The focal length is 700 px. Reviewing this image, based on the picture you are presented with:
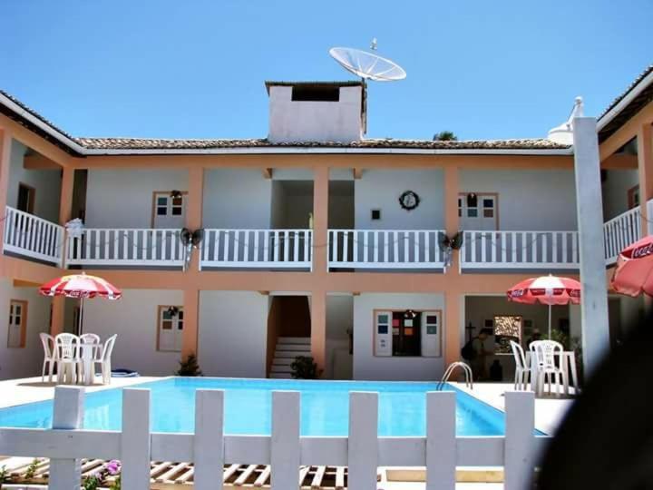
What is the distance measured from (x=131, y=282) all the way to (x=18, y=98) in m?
5.13

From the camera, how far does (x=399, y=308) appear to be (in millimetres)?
18484

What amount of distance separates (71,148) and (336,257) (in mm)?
6914

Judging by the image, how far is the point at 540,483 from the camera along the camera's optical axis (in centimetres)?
132

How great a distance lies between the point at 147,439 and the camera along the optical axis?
3.94 metres

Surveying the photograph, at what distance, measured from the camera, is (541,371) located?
38.9 feet

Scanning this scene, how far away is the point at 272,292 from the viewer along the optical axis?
17.6 meters

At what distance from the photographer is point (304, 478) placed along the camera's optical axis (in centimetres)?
584

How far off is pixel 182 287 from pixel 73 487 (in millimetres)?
12887

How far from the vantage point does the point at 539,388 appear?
1184 centimetres

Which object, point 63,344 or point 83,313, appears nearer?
point 63,344

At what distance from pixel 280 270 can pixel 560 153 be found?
290 inches

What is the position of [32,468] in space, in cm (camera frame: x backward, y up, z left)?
(-586, -187, 246)

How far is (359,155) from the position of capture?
16.9 meters

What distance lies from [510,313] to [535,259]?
430 cm

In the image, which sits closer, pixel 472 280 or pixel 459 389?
pixel 459 389

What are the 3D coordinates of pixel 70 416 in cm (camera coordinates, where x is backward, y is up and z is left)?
(-418, -102, 153)

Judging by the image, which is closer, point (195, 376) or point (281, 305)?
point (195, 376)

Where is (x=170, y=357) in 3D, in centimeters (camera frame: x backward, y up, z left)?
(-1877, -303, 419)

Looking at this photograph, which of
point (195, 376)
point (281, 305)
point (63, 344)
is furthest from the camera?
point (281, 305)

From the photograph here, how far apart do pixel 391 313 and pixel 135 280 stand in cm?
658

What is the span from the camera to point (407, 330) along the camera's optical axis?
18438 mm

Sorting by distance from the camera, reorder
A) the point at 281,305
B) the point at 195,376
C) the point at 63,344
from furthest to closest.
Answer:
the point at 281,305
the point at 195,376
the point at 63,344
